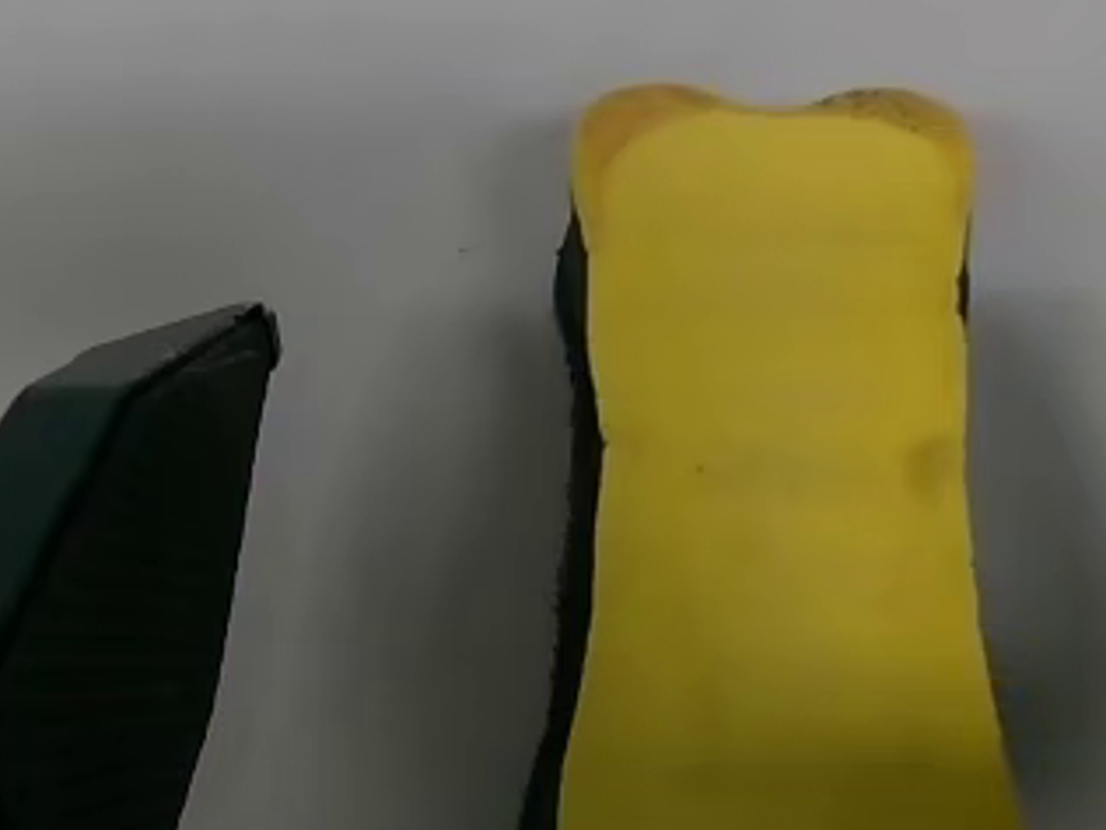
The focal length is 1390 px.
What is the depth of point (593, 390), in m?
0.11
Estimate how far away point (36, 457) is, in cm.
7.2
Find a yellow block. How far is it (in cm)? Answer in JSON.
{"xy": [782, 775], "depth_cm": 9.1}
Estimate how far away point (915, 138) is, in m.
0.12
